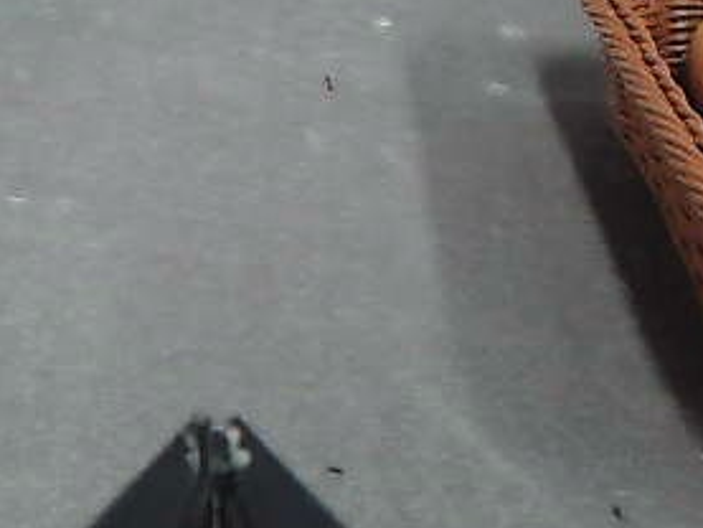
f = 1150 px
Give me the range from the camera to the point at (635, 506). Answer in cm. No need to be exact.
31 cm.
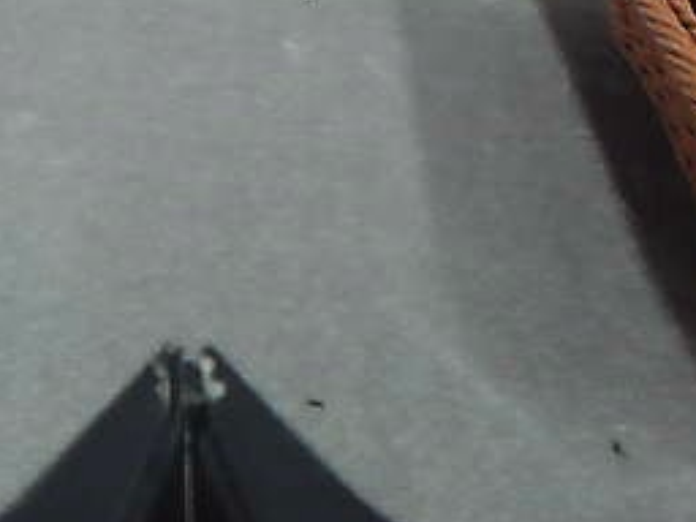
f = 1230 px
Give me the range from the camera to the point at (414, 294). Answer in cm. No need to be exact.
35 cm.
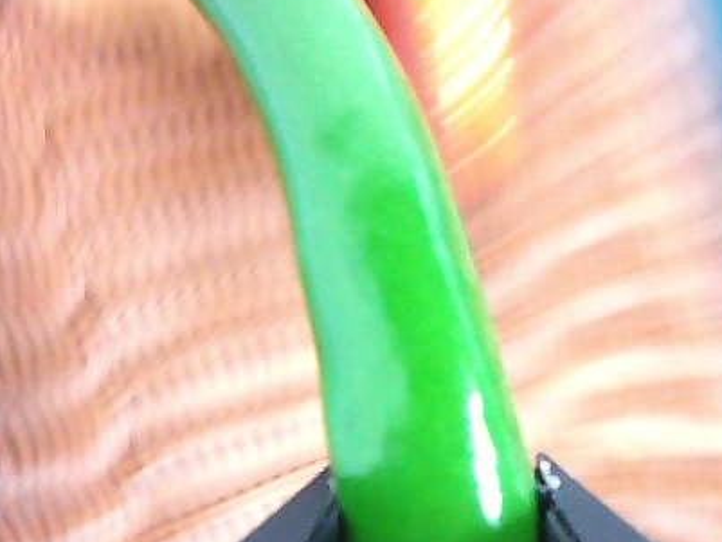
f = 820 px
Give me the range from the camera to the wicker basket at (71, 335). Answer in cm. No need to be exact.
25 cm.
